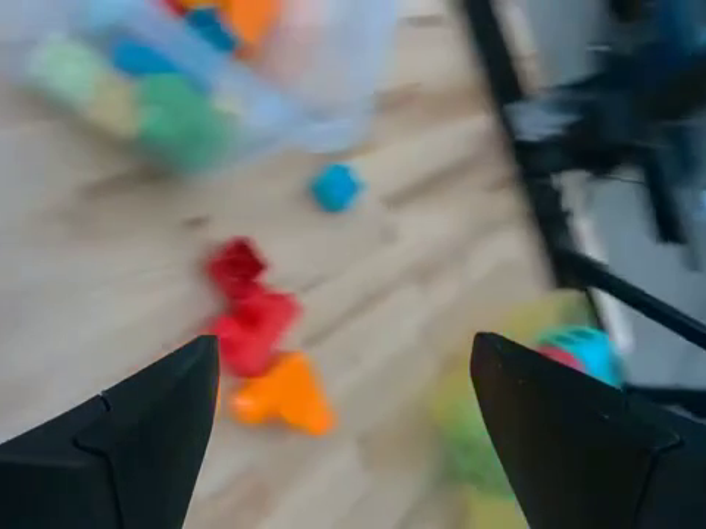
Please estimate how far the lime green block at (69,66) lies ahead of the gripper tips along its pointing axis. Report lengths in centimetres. Looks like 23.4 centimeters.
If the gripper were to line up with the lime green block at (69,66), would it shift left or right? Pretty sure it's left.
